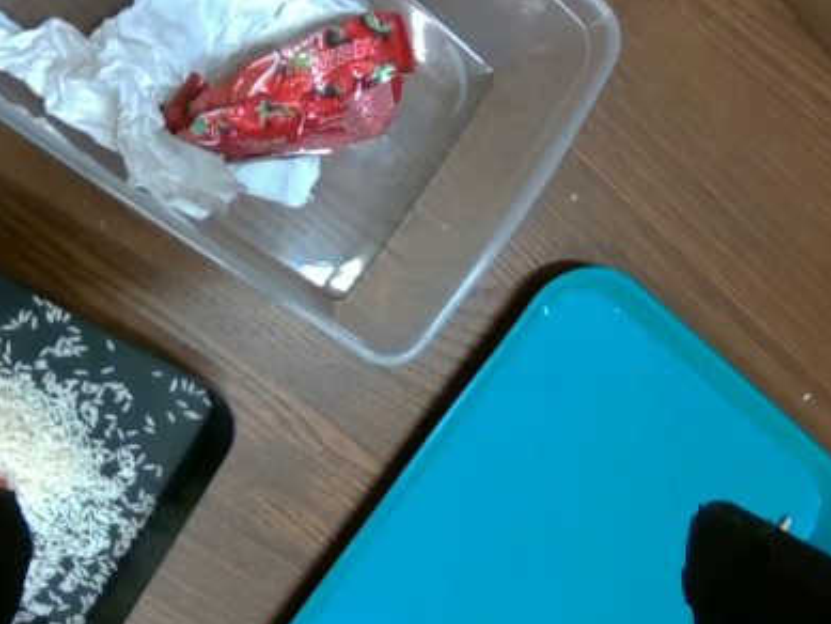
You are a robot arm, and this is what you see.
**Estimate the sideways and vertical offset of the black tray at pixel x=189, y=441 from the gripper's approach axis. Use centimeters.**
Left by 9.2 centimeters, then down by 16.7 centimeters

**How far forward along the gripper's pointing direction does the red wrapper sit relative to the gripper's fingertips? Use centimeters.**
24.2 centimeters

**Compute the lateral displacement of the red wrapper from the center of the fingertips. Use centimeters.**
Left by 2.4 centimeters

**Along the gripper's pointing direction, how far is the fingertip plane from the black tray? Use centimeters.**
22.4 centimeters

